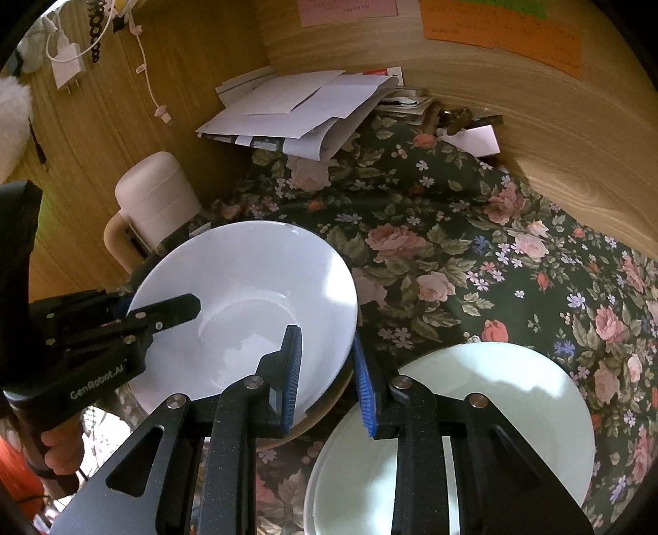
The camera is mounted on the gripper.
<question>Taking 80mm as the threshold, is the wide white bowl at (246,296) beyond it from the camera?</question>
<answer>yes</answer>
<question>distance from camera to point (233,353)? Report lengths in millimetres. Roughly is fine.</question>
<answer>155</answer>
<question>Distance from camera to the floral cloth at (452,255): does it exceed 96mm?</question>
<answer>yes</answer>
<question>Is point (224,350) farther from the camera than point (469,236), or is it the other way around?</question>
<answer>point (469,236)</answer>
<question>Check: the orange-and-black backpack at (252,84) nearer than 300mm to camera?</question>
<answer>no orange-and-black backpack visible</answer>
